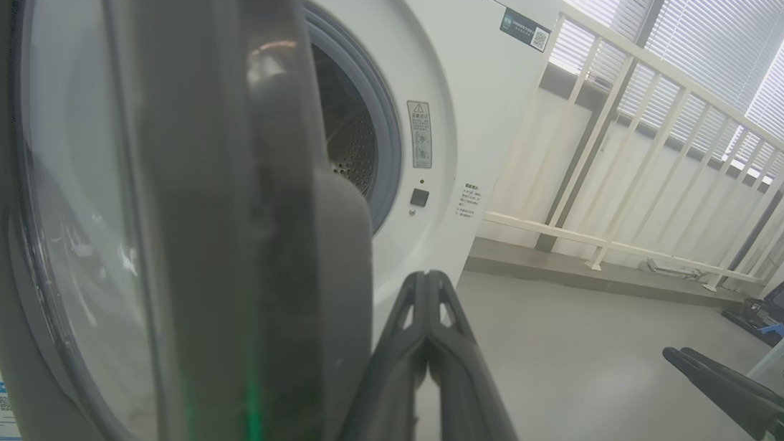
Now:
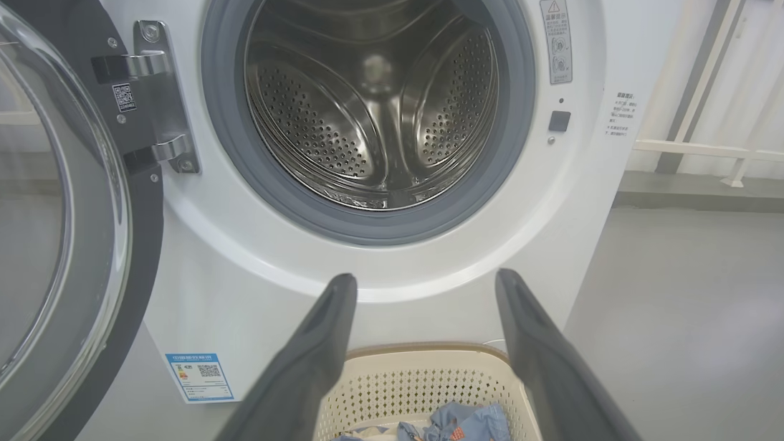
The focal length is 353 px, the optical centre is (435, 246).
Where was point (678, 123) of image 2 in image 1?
[552, 211]
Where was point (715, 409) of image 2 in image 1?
out of view
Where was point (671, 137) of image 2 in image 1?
[547, 221]
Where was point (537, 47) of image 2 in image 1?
[403, 136]
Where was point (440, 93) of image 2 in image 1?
[342, 148]
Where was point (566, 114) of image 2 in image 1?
[425, 193]
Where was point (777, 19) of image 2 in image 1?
[631, 141]
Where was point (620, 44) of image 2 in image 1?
[469, 146]
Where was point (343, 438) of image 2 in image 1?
out of view
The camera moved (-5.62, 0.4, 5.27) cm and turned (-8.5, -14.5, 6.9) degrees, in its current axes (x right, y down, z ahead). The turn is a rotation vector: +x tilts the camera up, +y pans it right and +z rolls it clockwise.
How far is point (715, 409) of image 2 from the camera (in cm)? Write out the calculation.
In image 1: out of view, so can't triangulate
Depth by eye ≈ 63.3 cm
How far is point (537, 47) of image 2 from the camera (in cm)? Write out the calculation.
In image 1: (403, 136)
Lens distortion: small
With the camera's turn undone = (403, 136) rotated by (8.5, 14.5, -6.9) degrees = (476, 74)
Disparity in x = 476 − 537 = -61 px
Pixels from centre = 476 − 435 = 41 px
Depth = (focal length × move right − pixels from centre × move ahead) ÷ disparity = (353 × (-5.62) − 41 × 5.27) ÷ (-61) = (-1983.86 − 216.07) ÷ (-61) = -2199.93 ÷ (-61) = 36.1 cm
